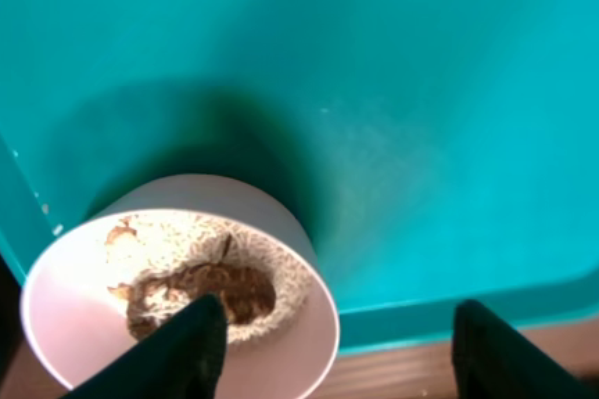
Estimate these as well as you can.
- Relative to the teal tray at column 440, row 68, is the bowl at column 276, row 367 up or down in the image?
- down
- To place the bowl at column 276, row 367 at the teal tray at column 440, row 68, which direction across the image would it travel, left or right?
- right
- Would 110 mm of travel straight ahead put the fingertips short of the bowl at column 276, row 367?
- no
